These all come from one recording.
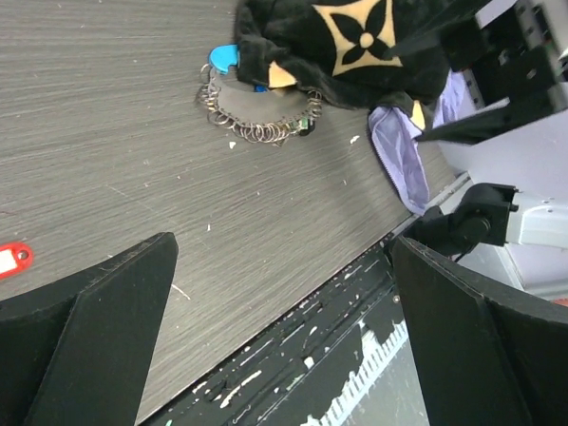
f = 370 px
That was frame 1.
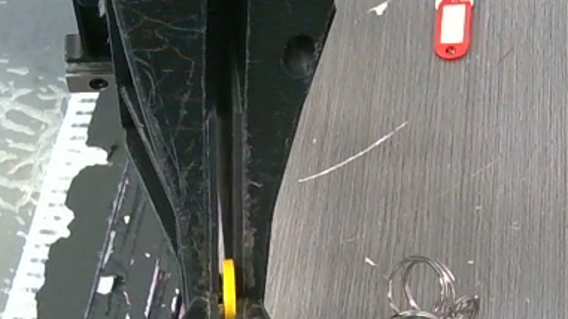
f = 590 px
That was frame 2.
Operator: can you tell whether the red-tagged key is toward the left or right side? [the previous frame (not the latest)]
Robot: Left.
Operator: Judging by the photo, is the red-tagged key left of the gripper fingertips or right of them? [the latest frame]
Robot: Right.
